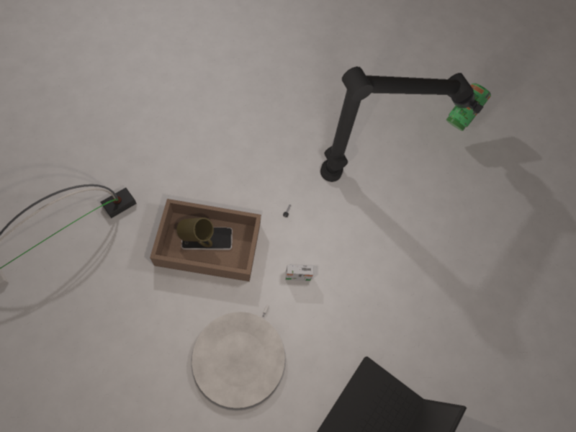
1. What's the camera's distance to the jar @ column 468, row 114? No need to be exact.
1.6 m.
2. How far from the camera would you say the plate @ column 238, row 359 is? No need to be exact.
1.3 m.
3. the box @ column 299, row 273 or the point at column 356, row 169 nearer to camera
The box @ column 299, row 273.
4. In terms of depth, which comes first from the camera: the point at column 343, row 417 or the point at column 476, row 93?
The point at column 343, row 417.
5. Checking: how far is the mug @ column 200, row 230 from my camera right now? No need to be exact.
1.4 m.
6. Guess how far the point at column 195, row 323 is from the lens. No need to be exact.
1.3 m.
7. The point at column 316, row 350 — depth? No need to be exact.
1.3 m.
